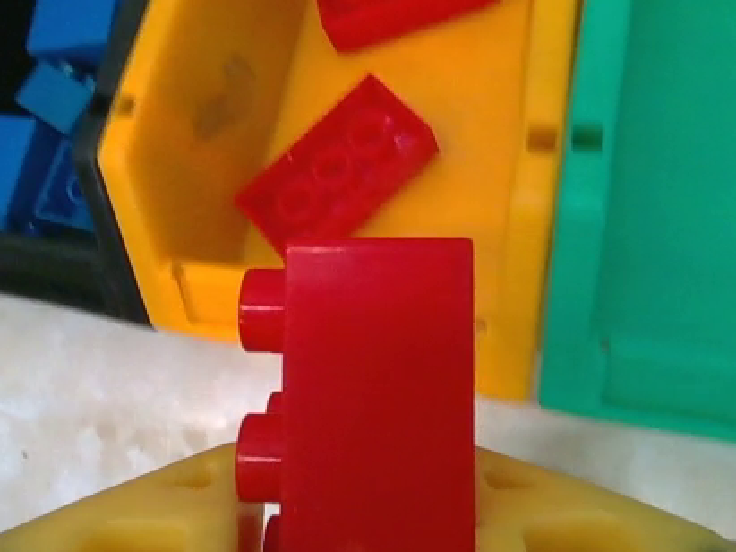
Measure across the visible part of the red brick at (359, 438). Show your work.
True size ~ 2.4 cm
Opposite edges: (239, 438), (473, 438)
Size in the image = 473 - 239 = 234 px
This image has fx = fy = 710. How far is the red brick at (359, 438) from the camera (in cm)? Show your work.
Depth = focal length * true size / size in the image = 710 * 2.4 / 234 = 7.3 cm
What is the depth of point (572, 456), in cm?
20.9
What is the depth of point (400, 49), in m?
0.266
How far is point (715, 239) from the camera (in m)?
0.213
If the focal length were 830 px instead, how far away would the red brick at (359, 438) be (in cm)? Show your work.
Depth = focal length * true size / size in the image = 830 * 2.4 / 234 = 8.5 cm
